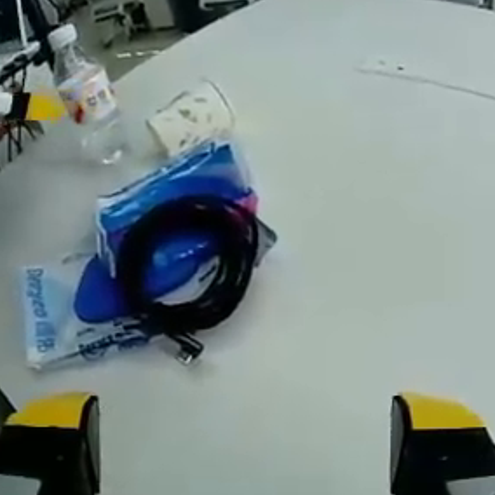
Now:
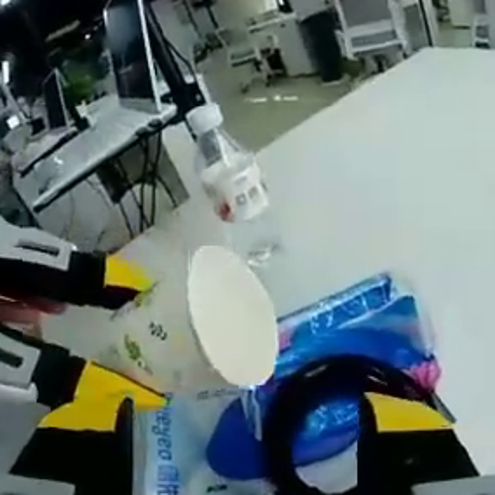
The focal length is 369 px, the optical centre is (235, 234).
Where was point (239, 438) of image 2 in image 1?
[99, 285]
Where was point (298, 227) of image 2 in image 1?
[144, 131]
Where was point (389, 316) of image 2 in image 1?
[212, 165]
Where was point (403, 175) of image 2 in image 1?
[238, 84]
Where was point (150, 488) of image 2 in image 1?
[31, 345]
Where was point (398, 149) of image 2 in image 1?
[237, 67]
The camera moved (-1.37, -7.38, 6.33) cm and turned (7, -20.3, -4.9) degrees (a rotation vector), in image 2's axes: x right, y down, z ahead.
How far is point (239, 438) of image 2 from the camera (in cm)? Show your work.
Same point in image 1: (99, 285)
Lens distortion: too large to triangulate
Estimated depth: about 23.4 cm
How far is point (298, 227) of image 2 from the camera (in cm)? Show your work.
Same point in image 1: (144, 131)
Lens distortion: too large to triangulate
Estimated depth: about 43.2 cm
